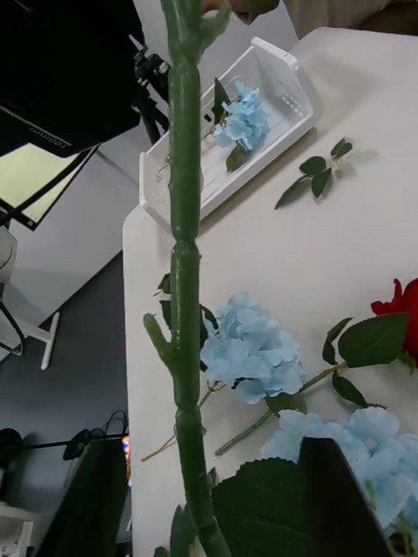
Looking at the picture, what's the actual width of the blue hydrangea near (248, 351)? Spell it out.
ninety-three millimetres
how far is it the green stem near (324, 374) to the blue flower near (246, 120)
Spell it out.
five hundred three millimetres
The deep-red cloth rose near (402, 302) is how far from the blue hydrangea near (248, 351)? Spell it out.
one hundred forty-seven millimetres
